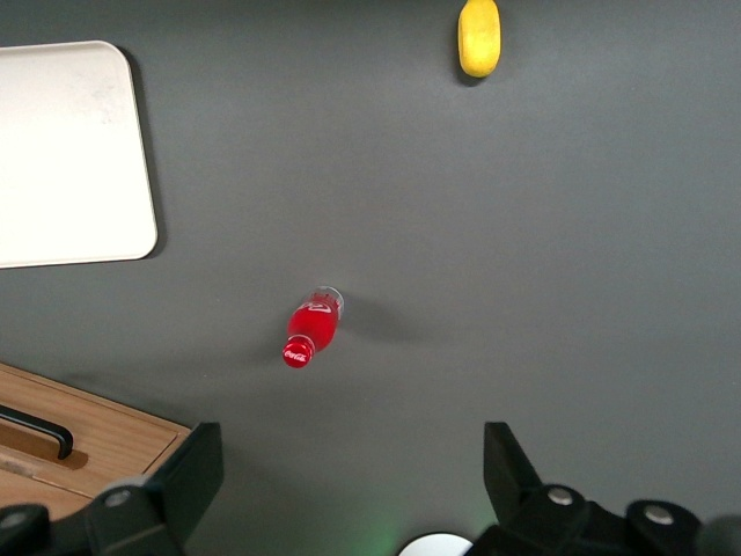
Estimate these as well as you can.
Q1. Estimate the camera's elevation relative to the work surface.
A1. 23.3in

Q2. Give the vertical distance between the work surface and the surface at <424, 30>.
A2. 0.0in

